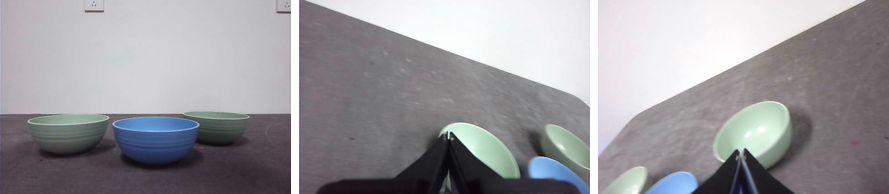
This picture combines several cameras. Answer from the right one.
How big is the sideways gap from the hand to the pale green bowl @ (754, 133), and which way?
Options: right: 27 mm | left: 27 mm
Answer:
right: 27 mm
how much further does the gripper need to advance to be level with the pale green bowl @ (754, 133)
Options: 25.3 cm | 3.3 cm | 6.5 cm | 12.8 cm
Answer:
25.3 cm
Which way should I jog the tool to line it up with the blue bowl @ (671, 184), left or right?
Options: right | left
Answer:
left
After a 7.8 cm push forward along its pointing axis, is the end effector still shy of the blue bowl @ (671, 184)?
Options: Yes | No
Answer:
Yes
